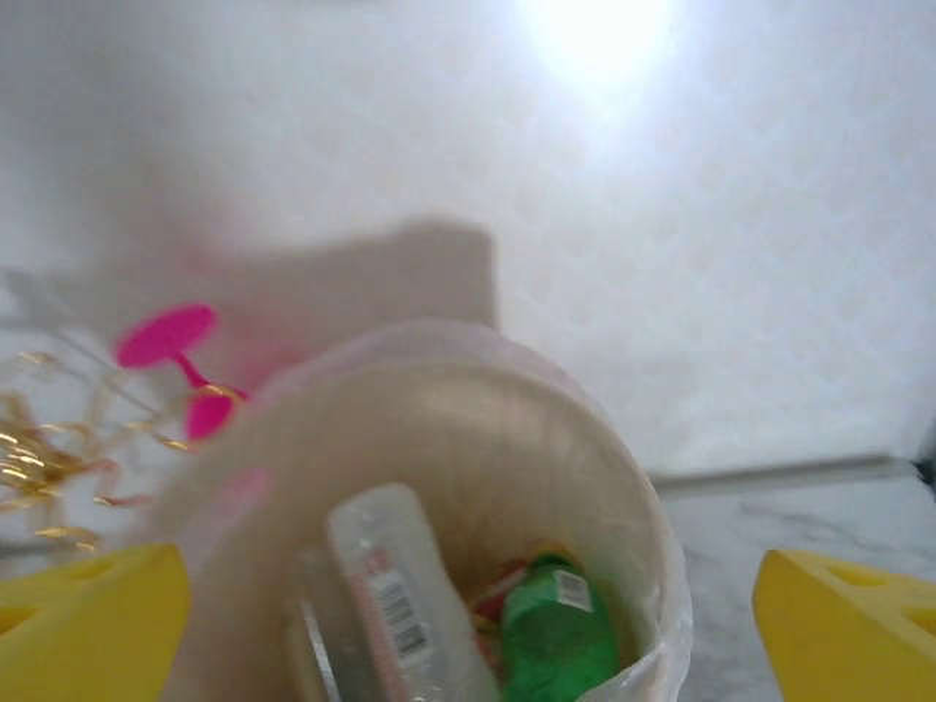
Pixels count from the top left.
Compute the offset of the green bottle from the fingertips (where they meet when closed) in the camera frame, x forward, y right, z up, in centimeters.
[18.8, 4.5, -10.6]

Position of the barcode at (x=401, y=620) w.r.t. the fingertips, camera axes x forward, y right, z up, in centimeters.
[19.9, -3.4, -9.9]

